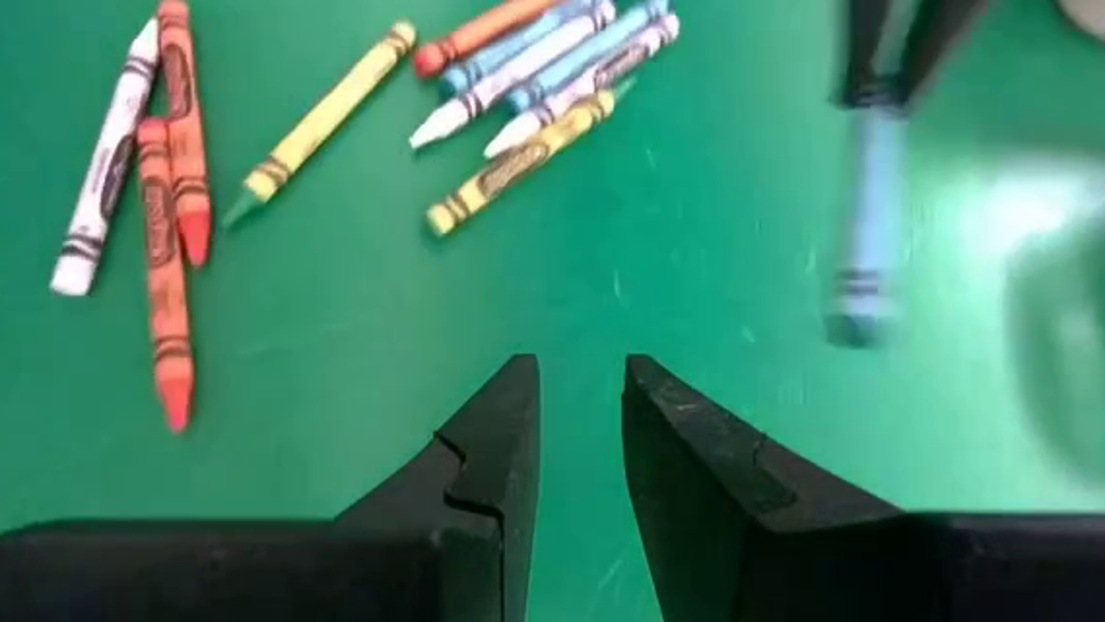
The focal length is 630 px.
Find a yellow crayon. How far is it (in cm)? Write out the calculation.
Pixel: (323, 117)
Edge pixels: (225, 223), (413, 26)
Size in the image = sqrt((413 - 225)^2 + (223 - 26)^2) = 272 px
Real size: about 8.9 cm
Distance from the camera = focal length * real size / size in the image = 630 * 8.9 / 272 = 20.6 cm
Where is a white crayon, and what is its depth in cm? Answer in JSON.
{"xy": [105, 160], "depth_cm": 17.4}
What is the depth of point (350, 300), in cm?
17.8
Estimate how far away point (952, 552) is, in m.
0.035
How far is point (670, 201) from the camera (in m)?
0.208
